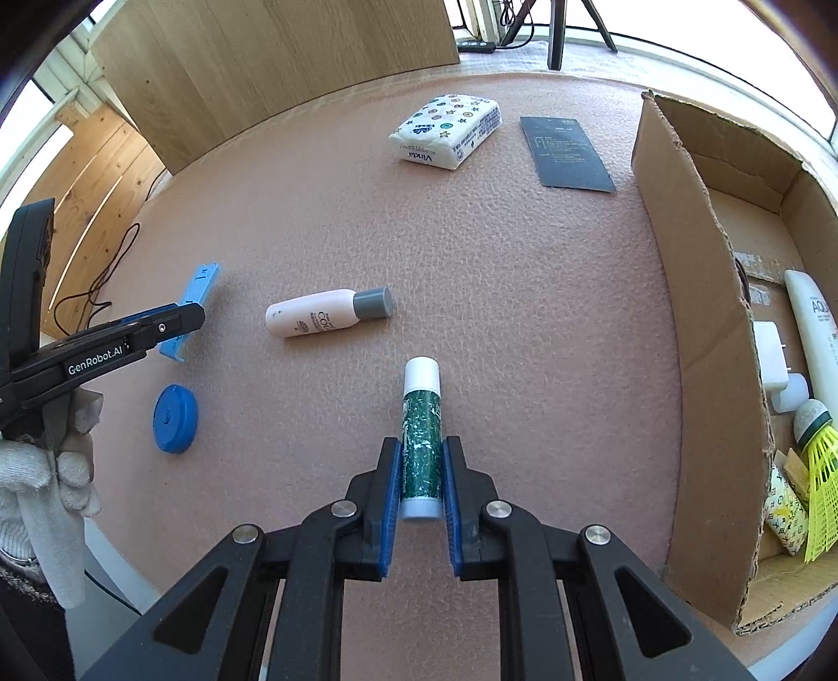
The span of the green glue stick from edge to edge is 0.6 in.
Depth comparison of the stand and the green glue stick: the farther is the stand.
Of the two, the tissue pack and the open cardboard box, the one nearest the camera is the open cardboard box.
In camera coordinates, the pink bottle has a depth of 6.3 in.
